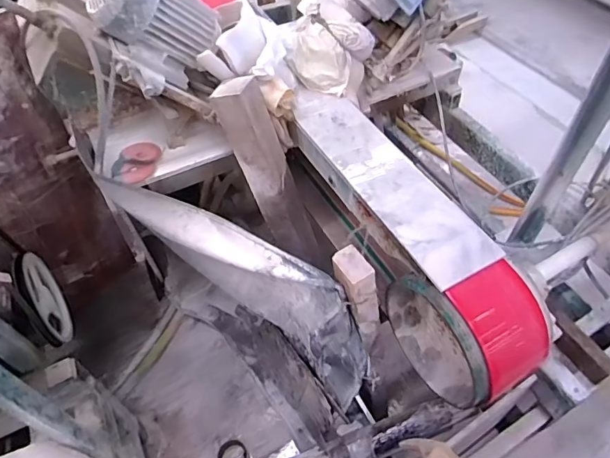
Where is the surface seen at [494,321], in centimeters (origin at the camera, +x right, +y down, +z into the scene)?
(31.2, 15.3, 72.3)

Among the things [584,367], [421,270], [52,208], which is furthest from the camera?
[52,208]

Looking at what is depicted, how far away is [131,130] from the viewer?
115.9 cm

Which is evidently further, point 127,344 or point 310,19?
point 127,344

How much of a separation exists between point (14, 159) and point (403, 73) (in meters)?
1.007

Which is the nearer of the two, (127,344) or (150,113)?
(150,113)

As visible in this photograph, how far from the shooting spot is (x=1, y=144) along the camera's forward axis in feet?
3.459

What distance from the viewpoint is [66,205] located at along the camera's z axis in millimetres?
1289

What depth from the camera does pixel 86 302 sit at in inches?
58.52

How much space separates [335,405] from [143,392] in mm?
622

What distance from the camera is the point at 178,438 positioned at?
131.0 cm

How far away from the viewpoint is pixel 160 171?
3.403ft

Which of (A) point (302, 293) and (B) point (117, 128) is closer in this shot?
(A) point (302, 293)

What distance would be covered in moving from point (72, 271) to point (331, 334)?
88.5cm

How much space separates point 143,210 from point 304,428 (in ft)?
2.522

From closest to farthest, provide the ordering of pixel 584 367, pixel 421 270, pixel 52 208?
pixel 421 270, pixel 584 367, pixel 52 208

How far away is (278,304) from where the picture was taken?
1139 mm

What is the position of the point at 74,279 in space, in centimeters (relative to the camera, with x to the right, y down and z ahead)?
(-70.6, 15.3, 142.0)

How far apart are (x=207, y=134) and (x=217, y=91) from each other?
17.9cm

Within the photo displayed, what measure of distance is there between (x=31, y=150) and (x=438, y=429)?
114.4cm

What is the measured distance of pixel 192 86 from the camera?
1.021m

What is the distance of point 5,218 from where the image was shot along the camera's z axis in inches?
44.39

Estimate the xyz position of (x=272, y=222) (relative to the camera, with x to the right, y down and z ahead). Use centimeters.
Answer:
(-8.2, -1.8, 115.3)
